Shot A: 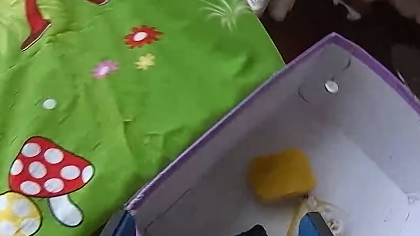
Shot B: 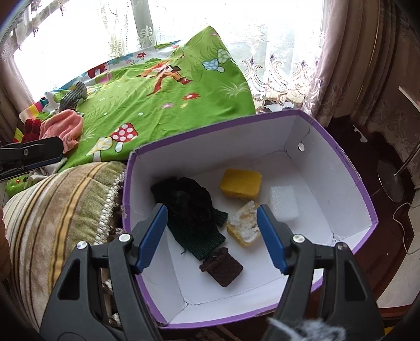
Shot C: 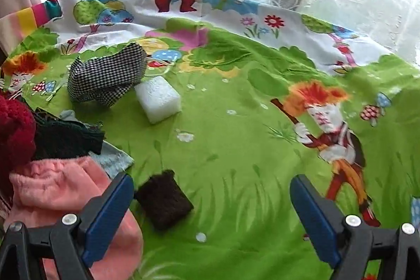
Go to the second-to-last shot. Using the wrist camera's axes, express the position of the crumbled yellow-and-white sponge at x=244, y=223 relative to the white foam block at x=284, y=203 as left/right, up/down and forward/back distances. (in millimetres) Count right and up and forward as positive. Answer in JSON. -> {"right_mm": -74, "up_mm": -24, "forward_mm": -16}
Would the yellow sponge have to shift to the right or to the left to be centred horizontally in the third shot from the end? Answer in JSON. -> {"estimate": "left"}
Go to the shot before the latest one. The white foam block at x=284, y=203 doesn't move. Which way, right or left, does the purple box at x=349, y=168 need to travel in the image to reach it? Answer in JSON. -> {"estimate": "left"}
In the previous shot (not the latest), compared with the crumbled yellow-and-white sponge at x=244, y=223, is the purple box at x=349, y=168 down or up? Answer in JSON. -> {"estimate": "up"}
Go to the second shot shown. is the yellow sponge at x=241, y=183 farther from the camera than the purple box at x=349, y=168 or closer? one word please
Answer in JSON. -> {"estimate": "farther"}
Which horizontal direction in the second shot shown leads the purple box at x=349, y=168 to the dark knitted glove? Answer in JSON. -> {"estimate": "left"}
